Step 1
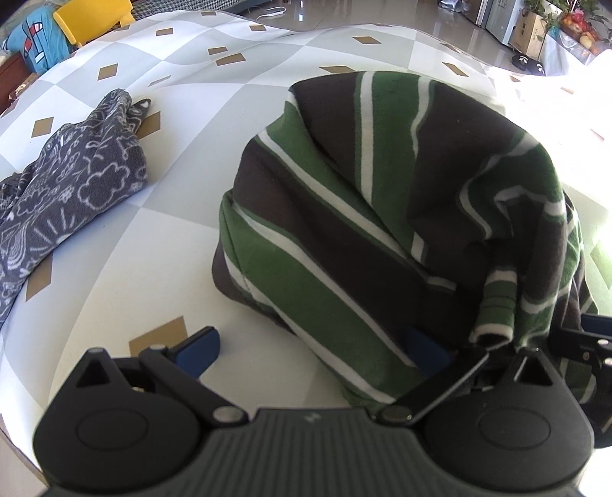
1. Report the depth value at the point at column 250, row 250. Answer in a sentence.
That's 0.127 m.
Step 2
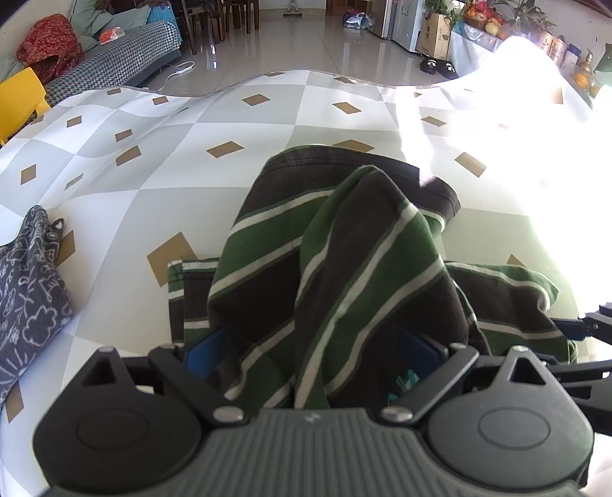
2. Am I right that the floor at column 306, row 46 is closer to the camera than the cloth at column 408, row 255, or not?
nope
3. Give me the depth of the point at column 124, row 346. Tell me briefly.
About 0.195 m from the camera.
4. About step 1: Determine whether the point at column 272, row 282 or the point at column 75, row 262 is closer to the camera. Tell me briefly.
The point at column 272, row 282.
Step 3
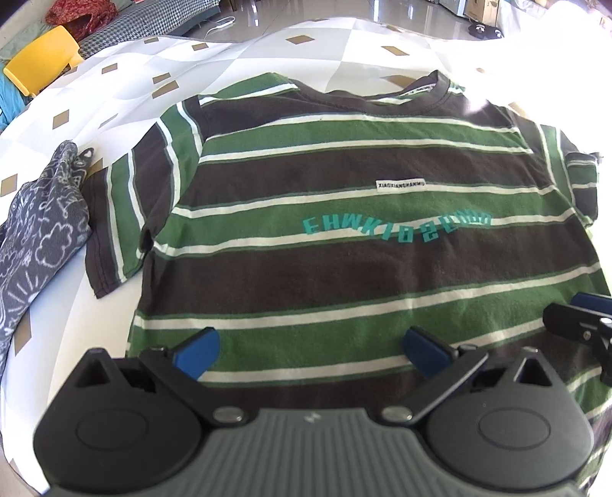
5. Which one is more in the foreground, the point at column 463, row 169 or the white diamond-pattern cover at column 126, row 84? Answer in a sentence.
It's the point at column 463, row 169.
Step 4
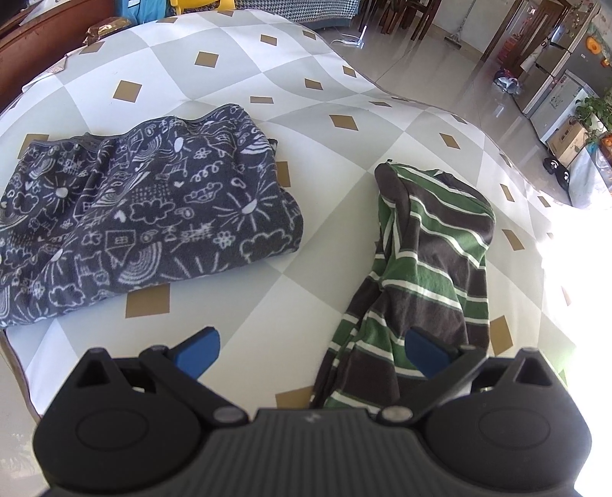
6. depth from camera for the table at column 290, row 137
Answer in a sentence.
The depth is 0.360 m.
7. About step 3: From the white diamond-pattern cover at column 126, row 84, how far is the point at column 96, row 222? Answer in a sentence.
That's roughly 0.501 m.
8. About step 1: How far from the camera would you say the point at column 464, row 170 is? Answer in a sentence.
It's 0.085 m away.
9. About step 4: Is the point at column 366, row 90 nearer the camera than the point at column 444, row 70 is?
yep
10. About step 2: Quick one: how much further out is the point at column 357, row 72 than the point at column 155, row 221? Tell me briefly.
Around 1.119 m deeper.
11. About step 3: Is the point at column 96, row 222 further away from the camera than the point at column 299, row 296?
yep
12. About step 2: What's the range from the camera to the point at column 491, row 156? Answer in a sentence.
The depth is 0.364 m.
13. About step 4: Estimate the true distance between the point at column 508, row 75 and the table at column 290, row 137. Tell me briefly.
Roughly 3.540 m in a straight line.
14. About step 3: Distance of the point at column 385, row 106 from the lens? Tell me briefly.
Roughly 0.238 m from the viewpoint.
